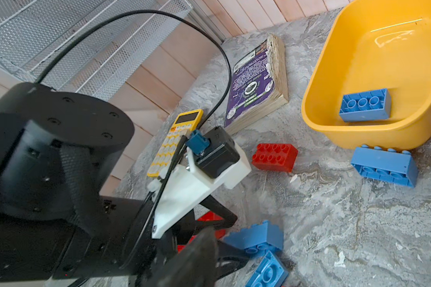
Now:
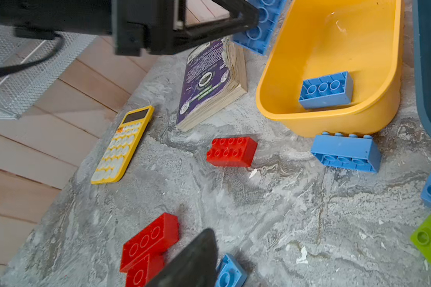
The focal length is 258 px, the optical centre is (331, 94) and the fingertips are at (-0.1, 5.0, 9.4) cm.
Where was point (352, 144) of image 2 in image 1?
[390, 158]
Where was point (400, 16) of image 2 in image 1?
out of view
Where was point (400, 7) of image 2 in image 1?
out of view
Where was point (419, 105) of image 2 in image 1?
out of view
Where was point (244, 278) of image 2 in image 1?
[286, 275]
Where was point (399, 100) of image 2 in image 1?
out of view
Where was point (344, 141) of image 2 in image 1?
[383, 155]
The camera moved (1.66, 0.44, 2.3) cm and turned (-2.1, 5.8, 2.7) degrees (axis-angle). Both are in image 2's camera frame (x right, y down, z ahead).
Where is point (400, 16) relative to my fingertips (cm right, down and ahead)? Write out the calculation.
Match in image 1: out of view, so can't triangulate
Depth by eye ≈ 26.6 cm
Right of the camera ≈ 7.1 cm
Down from the camera ≈ -7.5 cm
Offset = (right, down, depth) - fingertips = (7.1, -7.5, 26.6) - (-0.1, 5.0, 9.4) = (7.2, -12.5, 17.2) cm
Between the fingers? no
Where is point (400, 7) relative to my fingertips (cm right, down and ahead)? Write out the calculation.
Match in image 1: out of view, so can't triangulate
Depth by eye ≈ 27.1 cm
Right of the camera ≈ 7.3 cm
Down from the camera ≈ -8.6 cm
Offset = (right, down, depth) - fingertips = (7.3, -8.6, 27.1) - (-0.1, 5.0, 9.4) = (7.4, -13.6, 17.7) cm
Between the fingers? no
